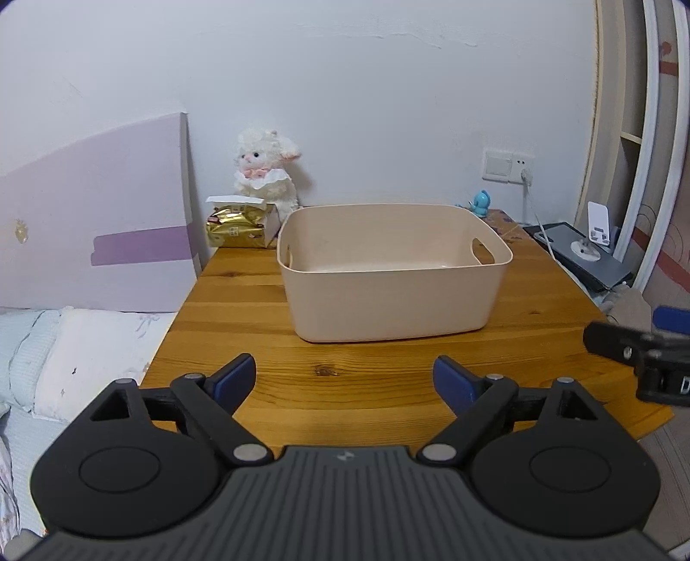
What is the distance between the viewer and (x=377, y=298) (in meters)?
0.358

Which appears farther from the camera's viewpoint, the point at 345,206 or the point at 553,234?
the point at 553,234

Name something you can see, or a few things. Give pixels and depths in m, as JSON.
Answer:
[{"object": "beige bin", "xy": [395, 276], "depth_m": 0.341}]

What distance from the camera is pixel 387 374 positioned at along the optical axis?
37.0cm

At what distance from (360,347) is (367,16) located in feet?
2.395

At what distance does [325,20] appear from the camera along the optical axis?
574mm

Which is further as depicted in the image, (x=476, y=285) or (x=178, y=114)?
(x=178, y=114)

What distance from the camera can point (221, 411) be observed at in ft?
0.249

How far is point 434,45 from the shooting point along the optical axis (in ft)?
2.012

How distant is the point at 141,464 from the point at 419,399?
12.93 inches

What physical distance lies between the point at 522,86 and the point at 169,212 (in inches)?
39.20

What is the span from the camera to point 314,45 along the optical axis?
611mm

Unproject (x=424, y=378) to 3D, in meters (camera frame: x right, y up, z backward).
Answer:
(0.093, -0.116, -0.363)

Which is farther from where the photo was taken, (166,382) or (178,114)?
(178,114)

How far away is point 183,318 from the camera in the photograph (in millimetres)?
452

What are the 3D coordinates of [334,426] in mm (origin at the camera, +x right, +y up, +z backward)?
(-12, -151, -311)

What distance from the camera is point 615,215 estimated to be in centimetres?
82.0

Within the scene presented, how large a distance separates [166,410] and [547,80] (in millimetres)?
1027
